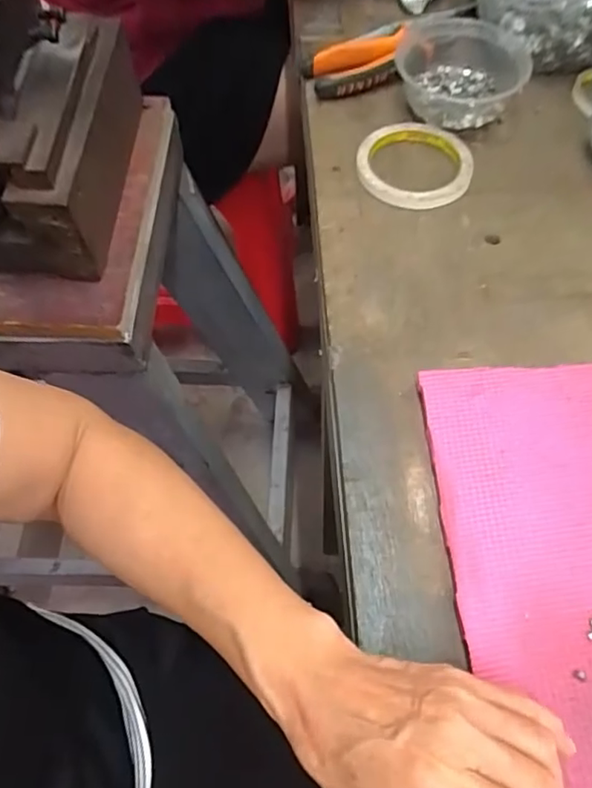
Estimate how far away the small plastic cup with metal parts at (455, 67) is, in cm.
53.8
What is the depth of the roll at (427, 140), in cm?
50.2
